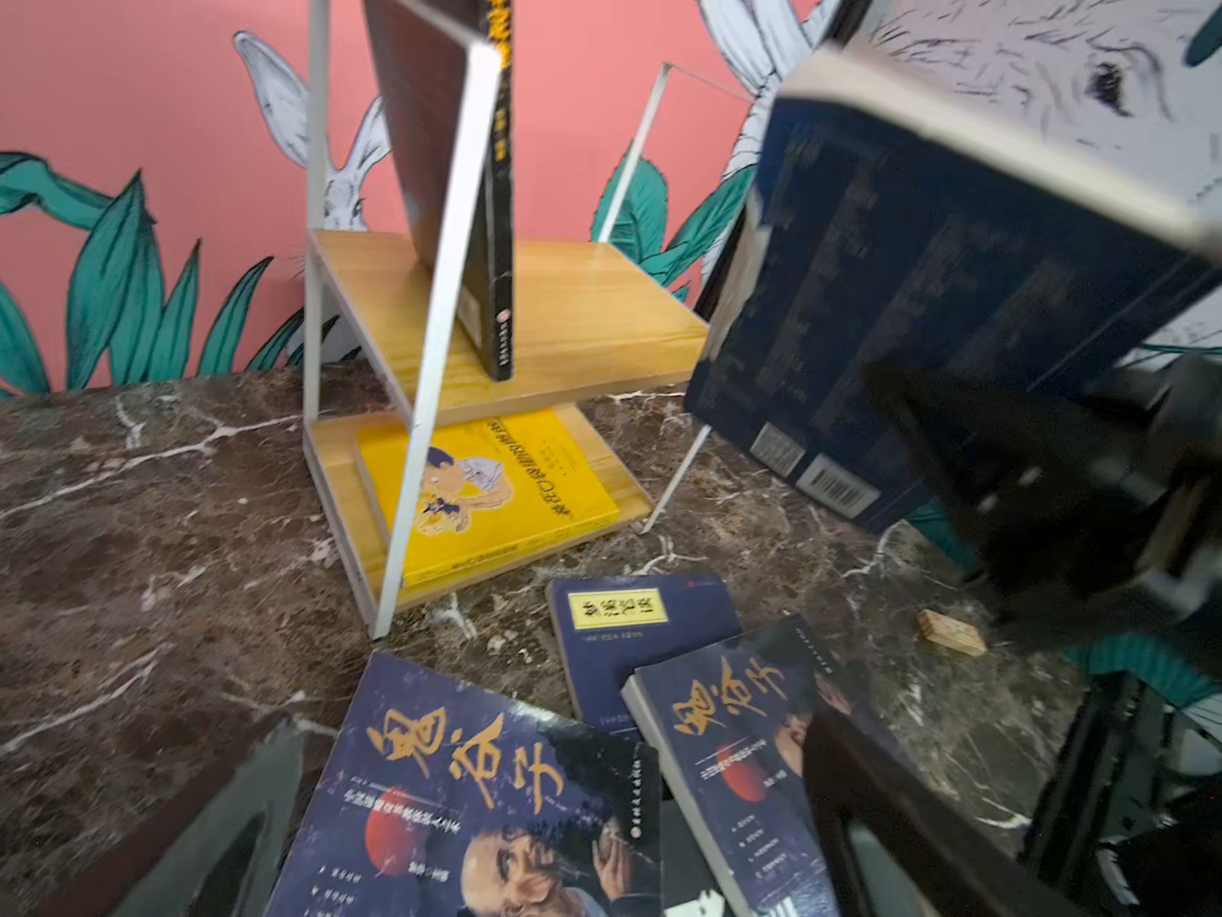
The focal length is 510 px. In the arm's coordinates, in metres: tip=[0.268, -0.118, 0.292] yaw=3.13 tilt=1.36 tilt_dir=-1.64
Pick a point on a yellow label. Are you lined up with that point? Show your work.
Yellow label: pixel (616, 609)
Going straight down, the gripper lands: below the picture
Offset right in the picture ~ 0.141 m
Offset up in the picture ~ 0.228 m
Picture right, in the arm's axes = (cos(yaw), sin(yaw)) = (cos(3.13), sin(3.13)) = (-1.000, 0.012)
Picture up, in the arm's axes = (-sin(yaw), cos(yaw)) = (-0.012, -1.000)
Move = offset right * picture right + offset up * picture up = 0.141 * (-1.000, 0.012) + 0.228 * (-0.012, -1.000) = (-0.144, -0.226) m
Goal = tip + move = (0.268, -0.118) + (-0.144, -0.226) = (0.124, -0.344) m
Length of the move = sqrt((-0.144)**2 + (-0.226)**2) = 0.268 m
Lined up (within 0.02 m)? 0.268 >= 0.02, so no
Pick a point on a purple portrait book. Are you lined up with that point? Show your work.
Purple portrait book: pixel (487, 793)
Going straight down, the gripper lands: below the picture
Offset right in the picture ~ 0.034 m
Offset up in the picture ~ 0.078 m
Picture right, in the arm's axes = (cos(yaw), sin(yaw)) = (cos(3.13), sin(3.13)) = (-1.000, 0.012)
Picture up, in the arm's axes = (-sin(yaw), cos(yaw)) = (-0.012, -1.000)
Move = offset right * picture right + offset up * picture up = 0.034 * (-1.000, 0.012) + 0.078 * (-0.012, -1.000) = (-0.035, -0.078) m
Goal = tip + move = (0.268, -0.118) + (-0.035, -0.078) = (0.233, -0.196) m
Length of the move = sqrt((-0.035)**2 + (-0.078)**2) = 0.085 m
Lined up (within 0.02 m)? 0.085 >= 0.02, so no
